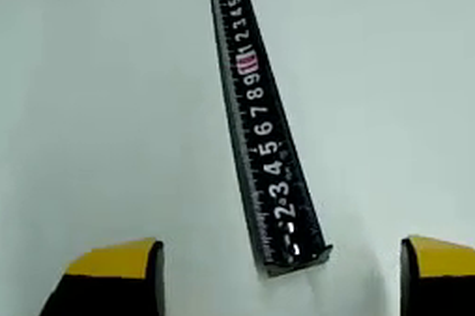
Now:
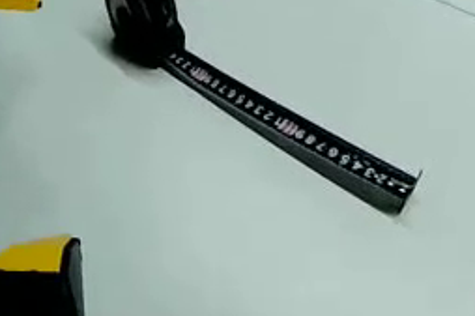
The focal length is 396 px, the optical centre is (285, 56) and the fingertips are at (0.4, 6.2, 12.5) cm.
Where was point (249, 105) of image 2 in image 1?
[235, 13]
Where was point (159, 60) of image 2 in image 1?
out of view
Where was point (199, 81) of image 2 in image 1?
out of view
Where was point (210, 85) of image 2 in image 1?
out of view
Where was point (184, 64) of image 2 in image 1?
out of view
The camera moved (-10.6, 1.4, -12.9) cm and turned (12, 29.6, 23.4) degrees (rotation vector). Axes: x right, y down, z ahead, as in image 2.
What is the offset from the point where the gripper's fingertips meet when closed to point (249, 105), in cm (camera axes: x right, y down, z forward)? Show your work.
In image 1: (235, 13)
Lens distortion: small
Corrected for the turn = (235, 13) rotated by (-12, -29.6, -23.4) degrees = (-5, 174)
Shift in x = -5 - 249 = -254 px
Pixels from centre = -5 - 285 = -290 px
Depth = (focal length * move right - pixels from centre * move ahead) / shift = (396 * (-10.6) - (-290) * (-12.9)) / (-254) = (-4197.6 - 3741) / (-254) = -7938.6 / (-254) = 31.3 cm
Right of the camera = (x - centre x) * depth / focal length = (249 - 285) * 31.3 / 396 = -2.8 cm
Down from the camera = (y - centre y) * depth / focal length = (105 - 56) * 31.3 / 396 = 3.9 cm
Offset = (right, down, depth) - fingertips = (-2.8, 3.9, 31.3) - (0.4, 6.2, 12.5) = (-3.2, -2.3, 18.8) cm
Between the fingers? no
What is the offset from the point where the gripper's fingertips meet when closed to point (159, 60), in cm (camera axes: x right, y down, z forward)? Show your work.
In image 1: out of view, so can't triangulate
Depth by eye ≈ 35.6 cm
Right of the camera ≈ -11.7 cm
Down from the camera ≈ 0.4 cm
Offset = (right, down, depth) - fingertips = (-11.7, 0.4, 35.6) - (0.4, 6.2, 12.5) = (-12.1, -5.8, 23.1) cm
Between the fingers? no
